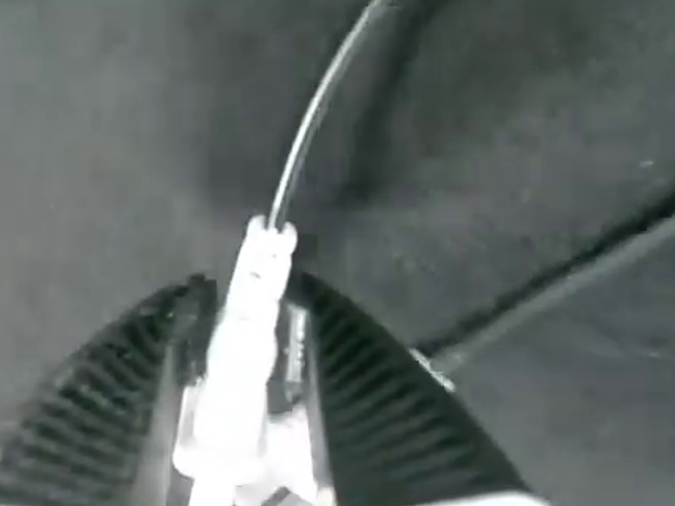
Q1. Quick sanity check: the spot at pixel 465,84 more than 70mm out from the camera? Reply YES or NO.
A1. YES.

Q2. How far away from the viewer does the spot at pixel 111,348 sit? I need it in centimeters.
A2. The estimated depth of the spot at pixel 111,348 from the camera is 10.7cm.

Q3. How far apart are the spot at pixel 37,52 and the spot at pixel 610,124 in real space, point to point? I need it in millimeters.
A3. The distance of the spot at pixel 37,52 from the spot at pixel 610,124 is about 99mm.

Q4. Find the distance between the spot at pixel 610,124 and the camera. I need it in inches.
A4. From where the picture was taken, the spot at pixel 610,124 is about 5.1in away.

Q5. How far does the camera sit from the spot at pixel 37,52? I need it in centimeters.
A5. In camera coordinates, the spot at pixel 37,52 has a depth of 11.5cm.

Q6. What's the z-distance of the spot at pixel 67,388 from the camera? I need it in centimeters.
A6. Seen from the camera, the spot at pixel 67,388 lies at a depth of 9.9cm.

